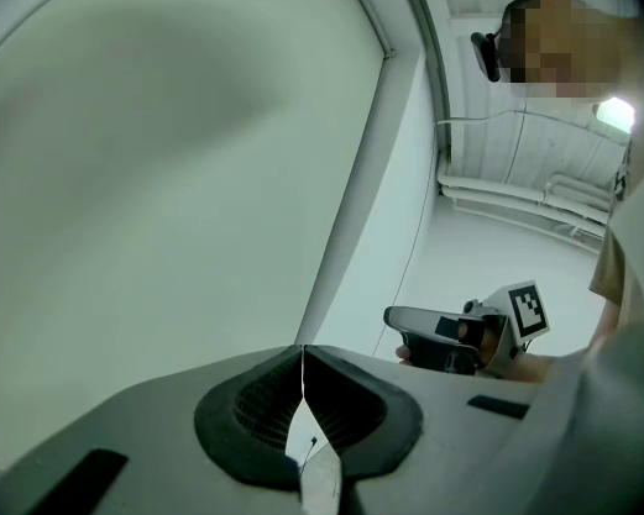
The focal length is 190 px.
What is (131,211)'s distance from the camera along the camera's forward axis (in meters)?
0.169

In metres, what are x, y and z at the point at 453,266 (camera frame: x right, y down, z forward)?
(1.288, 0.087, 1.669)

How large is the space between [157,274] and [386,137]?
721mm

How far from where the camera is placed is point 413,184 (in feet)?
2.763

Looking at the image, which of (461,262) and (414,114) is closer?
(414,114)

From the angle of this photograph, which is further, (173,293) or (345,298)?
(345,298)

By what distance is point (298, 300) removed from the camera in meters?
0.479

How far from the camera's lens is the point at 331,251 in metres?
0.516

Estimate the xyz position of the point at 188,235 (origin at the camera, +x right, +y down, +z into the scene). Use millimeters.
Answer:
(-190, -32, 228)

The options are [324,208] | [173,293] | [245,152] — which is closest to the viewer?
[173,293]

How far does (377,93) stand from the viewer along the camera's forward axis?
2.226ft

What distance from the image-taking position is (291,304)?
46.0cm

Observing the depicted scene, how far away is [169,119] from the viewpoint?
17.5 centimetres

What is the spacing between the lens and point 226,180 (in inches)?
10.36

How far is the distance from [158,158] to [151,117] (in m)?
0.063

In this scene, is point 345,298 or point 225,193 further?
point 345,298

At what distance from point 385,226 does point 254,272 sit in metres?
0.458

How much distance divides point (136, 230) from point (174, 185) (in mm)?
81

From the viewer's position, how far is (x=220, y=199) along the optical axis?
259 mm

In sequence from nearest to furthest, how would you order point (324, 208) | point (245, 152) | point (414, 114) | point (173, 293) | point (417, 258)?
1. point (173, 293)
2. point (245, 152)
3. point (324, 208)
4. point (414, 114)
5. point (417, 258)

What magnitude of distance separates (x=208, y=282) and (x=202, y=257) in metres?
0.048

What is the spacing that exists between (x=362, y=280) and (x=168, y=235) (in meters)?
0.515

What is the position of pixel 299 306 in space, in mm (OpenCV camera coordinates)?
(-58, 133, 489)
